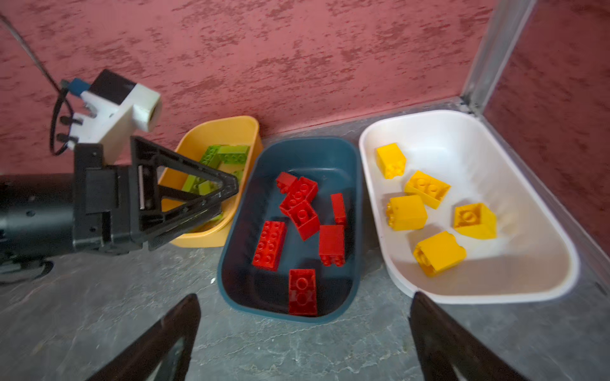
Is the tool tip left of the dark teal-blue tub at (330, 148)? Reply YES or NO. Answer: YES
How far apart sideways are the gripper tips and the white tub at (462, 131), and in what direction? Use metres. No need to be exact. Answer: 0.24 m right, more or less.
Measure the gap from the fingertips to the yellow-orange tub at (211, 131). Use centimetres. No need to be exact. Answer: 44 cm in a straight line.
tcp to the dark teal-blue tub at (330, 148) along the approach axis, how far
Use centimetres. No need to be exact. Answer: Close to 28 cm.
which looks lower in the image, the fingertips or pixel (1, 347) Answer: Pixel (1, 347) is lower in the image.
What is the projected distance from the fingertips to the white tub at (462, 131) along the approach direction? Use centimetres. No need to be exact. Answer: Roughly 25 cm.
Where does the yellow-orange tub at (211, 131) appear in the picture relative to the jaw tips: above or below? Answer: The yellow-orange tub at (211, 131) appears above the jaw tips in the picture.
